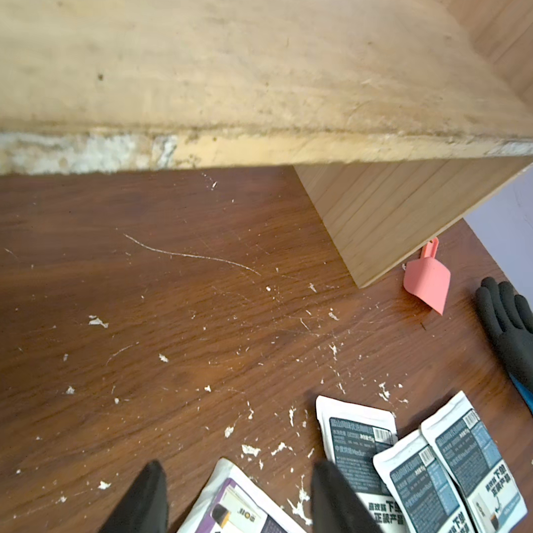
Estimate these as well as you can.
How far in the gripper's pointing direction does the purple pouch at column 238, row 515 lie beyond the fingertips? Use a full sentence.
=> The purple pouch at column 238, row 515 lies ahead of the gripper tips, along the gripper axis, by 8.4 centimetres.
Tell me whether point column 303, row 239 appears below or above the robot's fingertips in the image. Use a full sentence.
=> In the image, point column 303, row 239 is above the robot's fingertips.
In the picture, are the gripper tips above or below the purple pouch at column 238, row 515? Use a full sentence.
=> In the picture, the gripper tips are above the purple pouch at column 238, row 515.
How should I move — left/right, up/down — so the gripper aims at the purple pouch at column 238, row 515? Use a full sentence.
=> The sideways and vertical offset from the gripper's axis to the purple pouch at column 238, row 515 is 0.1 centimetres to the right and 16.9 centimetres down.
